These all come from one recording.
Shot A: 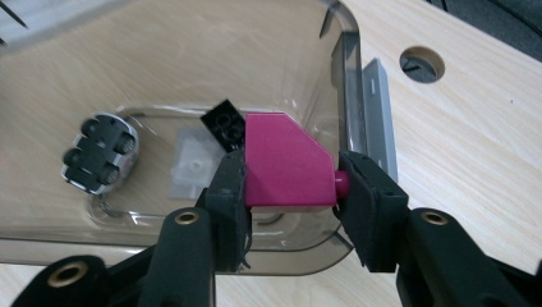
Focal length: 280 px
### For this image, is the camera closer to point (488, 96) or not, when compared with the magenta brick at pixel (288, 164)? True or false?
False

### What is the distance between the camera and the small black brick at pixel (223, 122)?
Roughly 25.8cm.

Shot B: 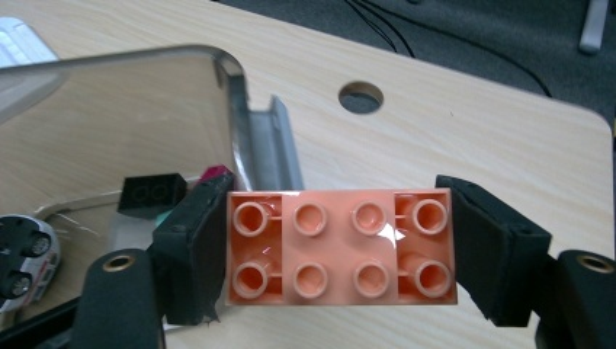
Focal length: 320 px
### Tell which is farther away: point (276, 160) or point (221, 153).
Probably point (221, 153).

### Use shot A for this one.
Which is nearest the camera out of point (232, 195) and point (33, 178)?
Point (232, 195) is closest.

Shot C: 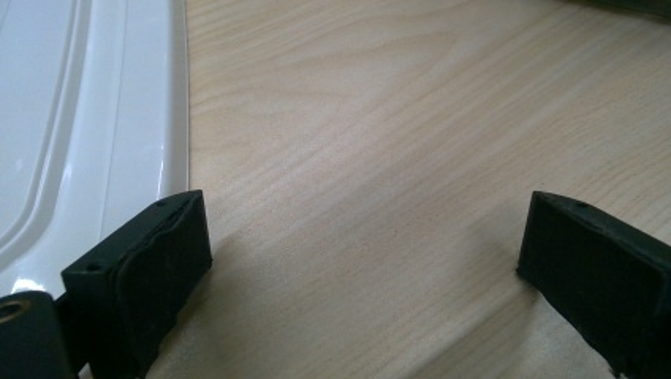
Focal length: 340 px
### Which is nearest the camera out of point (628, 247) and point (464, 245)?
Point (628, 247) is the nearer one.

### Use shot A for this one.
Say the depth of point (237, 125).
The depth is 25.6cm.

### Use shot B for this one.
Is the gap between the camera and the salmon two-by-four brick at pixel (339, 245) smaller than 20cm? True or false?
True

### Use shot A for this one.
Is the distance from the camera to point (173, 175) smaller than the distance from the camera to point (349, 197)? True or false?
False

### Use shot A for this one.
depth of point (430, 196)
25.6cm or so.

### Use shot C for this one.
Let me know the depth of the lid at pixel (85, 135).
Around 12.2cm.

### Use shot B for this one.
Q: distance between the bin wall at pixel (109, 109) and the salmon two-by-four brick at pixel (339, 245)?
approx 21.2cm

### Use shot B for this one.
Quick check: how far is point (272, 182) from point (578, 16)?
Roughly 189.0cm.

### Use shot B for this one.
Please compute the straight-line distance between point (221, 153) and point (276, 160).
Looks like 13.9cm.

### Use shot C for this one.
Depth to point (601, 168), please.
About 11.8cm.

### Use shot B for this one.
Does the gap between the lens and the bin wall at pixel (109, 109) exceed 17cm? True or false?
True

